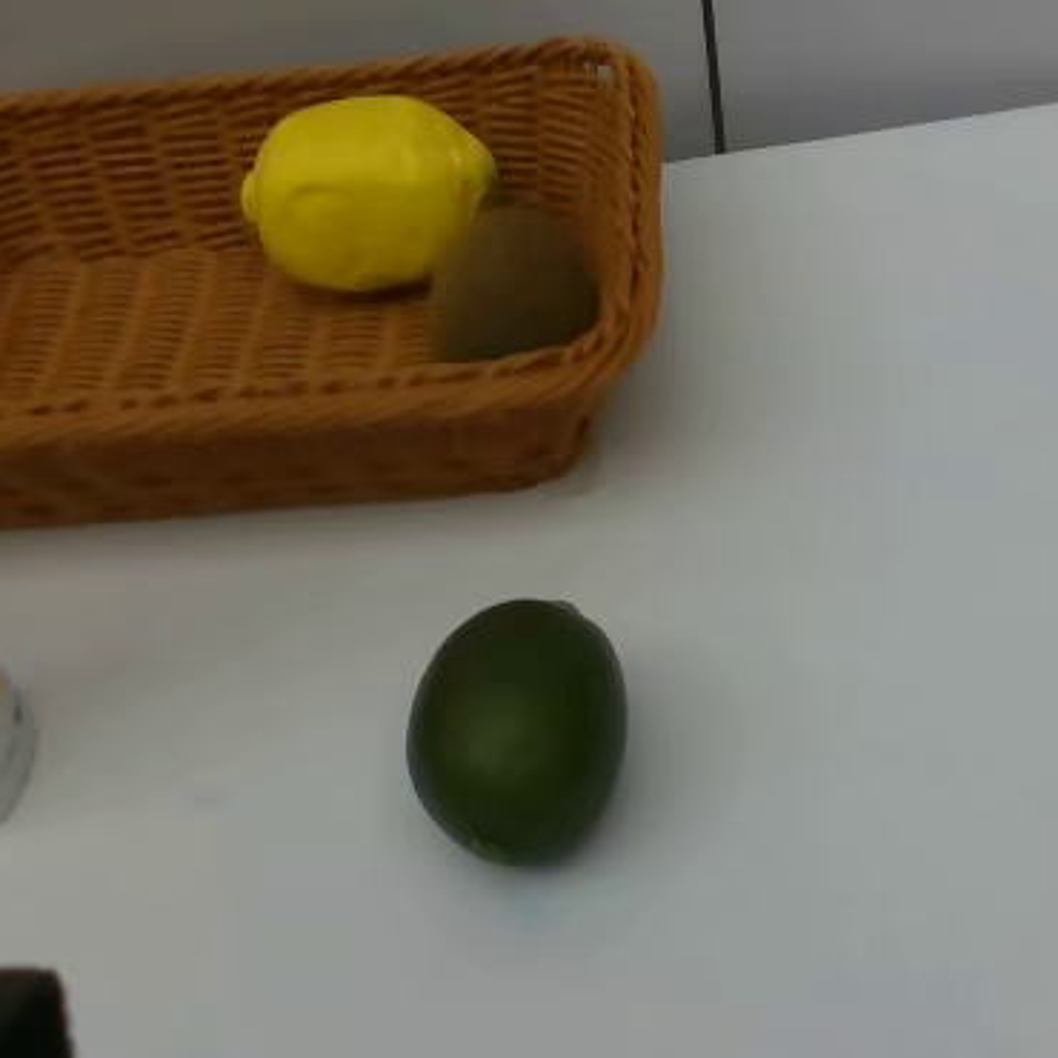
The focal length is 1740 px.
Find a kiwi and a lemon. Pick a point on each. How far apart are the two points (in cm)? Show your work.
Kiwi: pixel (513, 281), depth ≈ 53.1 cm
Lemon: pixel (367, 193), depth ≈ 57.0 cm
Difference across the image ≈ 6.2 cm
Depth difference = 57.0 − 53.1 = 3.9 cm
Total distance = √(difference across the image² + depth difference²) = √(6.2² + 3.9²) = 7.3 cm
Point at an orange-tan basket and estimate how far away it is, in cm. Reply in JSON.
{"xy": [144, 450], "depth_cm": 51.5}
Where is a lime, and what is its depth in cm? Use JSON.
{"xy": [518, 730], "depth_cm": 43.0}
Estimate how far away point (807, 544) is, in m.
0.525
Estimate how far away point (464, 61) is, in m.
0.602
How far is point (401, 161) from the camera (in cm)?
57.0
